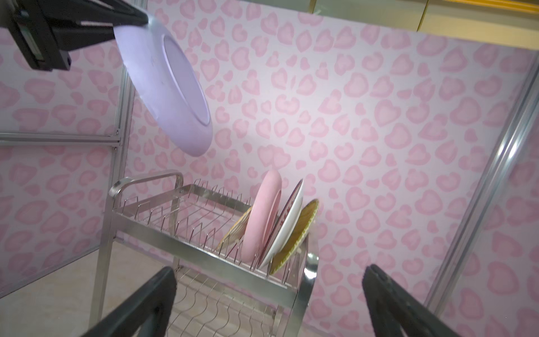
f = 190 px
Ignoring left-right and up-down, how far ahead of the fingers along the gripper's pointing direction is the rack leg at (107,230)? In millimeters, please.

Around 216mm forward.

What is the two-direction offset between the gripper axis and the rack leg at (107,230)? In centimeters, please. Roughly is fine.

Move 30cm to the left and 17cm down.

